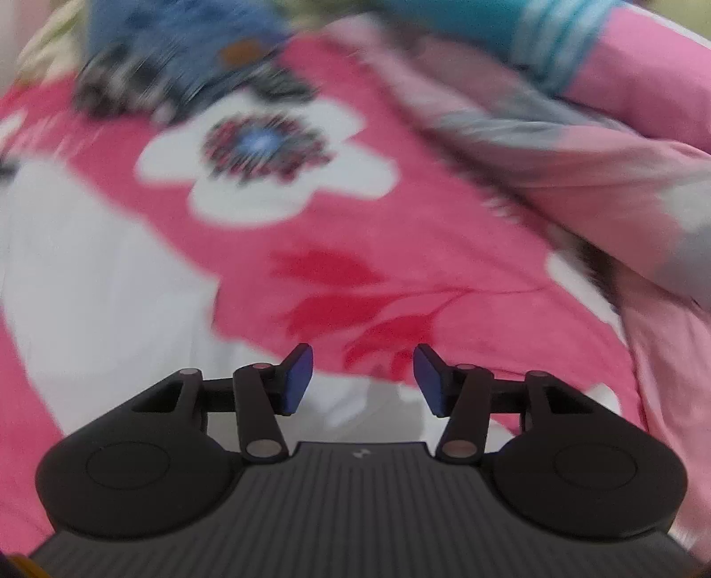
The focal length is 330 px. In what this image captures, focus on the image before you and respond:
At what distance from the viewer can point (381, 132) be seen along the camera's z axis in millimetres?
349

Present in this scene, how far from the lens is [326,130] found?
0.33 m

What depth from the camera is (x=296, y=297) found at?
222 mm

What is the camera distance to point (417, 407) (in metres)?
0.18

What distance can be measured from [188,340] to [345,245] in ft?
0.44

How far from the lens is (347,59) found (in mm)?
447

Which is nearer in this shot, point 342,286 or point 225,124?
point 342,286

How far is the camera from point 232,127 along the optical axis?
314mm

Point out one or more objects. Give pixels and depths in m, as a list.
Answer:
- white garment (89, 285): 0.171 m

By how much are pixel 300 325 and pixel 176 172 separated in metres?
0.19

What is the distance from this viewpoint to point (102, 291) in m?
0.17

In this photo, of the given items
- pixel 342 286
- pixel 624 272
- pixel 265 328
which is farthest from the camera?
pixel 624 272

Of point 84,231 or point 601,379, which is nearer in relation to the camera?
point 84,231

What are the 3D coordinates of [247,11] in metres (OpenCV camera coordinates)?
(-0.163, -0.381, 0.348)

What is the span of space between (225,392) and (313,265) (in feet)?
0.53

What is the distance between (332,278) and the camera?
0.778 feet

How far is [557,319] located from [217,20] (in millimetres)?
535

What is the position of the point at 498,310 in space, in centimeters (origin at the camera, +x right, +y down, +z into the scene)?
(11.2, 2.9, 25.1)
